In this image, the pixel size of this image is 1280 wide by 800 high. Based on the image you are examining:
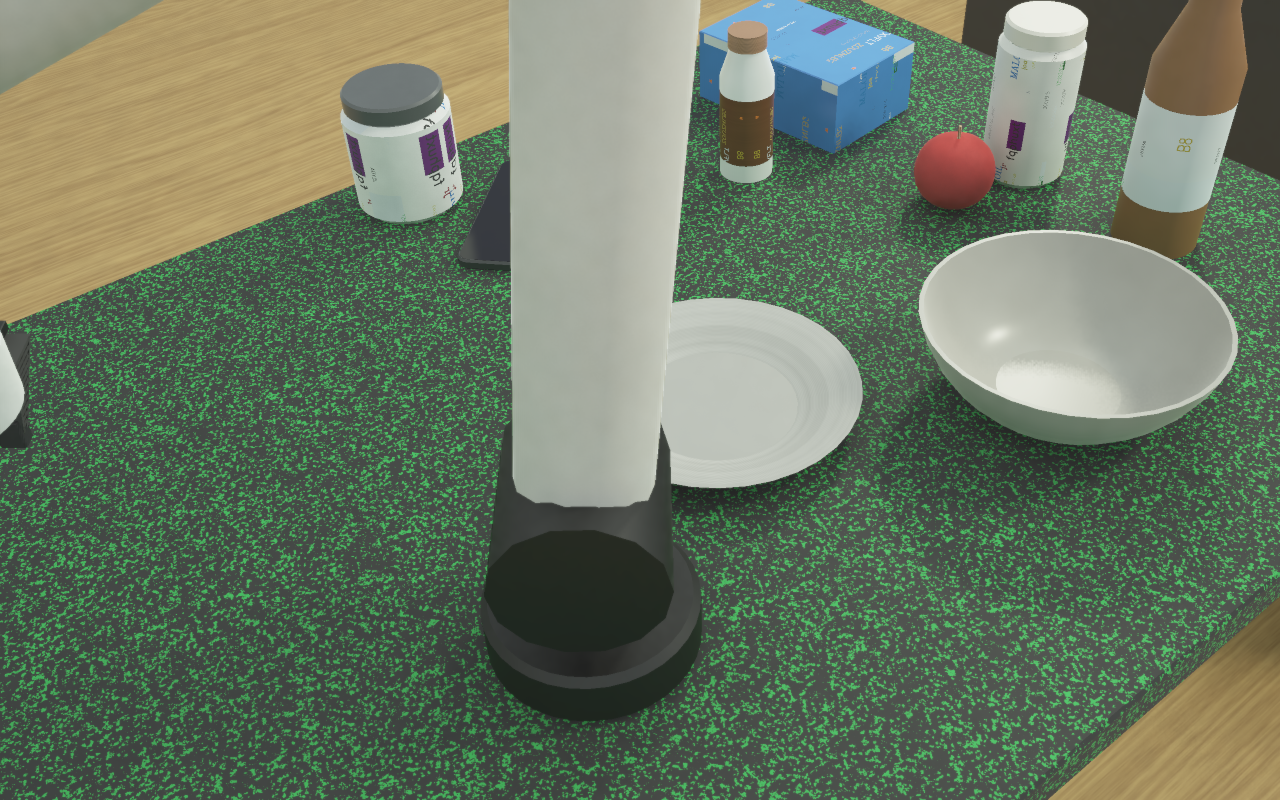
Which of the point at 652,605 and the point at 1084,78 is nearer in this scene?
the point at 652,605

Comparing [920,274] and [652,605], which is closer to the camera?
[652,605]

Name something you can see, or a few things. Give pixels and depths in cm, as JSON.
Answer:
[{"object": "bowl", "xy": [1075, 334], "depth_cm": 84.2}, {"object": "jar", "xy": [1035, 92], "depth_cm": 93.2}]

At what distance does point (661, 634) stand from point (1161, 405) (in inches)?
13.99

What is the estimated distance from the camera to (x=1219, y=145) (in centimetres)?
85.9

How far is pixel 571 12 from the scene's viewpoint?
41.9 centimetres

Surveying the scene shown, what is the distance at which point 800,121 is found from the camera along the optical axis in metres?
1.051

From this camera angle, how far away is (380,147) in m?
0.943

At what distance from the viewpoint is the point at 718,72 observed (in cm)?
109.4

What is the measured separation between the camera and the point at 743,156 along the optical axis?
100.1 cm

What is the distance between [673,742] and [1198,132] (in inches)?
21.30

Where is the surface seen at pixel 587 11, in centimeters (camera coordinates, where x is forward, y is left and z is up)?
(41.7, 1.7, 12.7)

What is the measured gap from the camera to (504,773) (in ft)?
2.042

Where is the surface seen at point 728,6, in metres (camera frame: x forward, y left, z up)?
(2.688, -0.187, 0.830)

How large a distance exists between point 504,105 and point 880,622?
1892mm

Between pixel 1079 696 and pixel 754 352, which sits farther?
pixel 754 352

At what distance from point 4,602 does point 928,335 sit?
0.555 meters

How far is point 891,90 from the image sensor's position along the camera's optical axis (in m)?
1.061
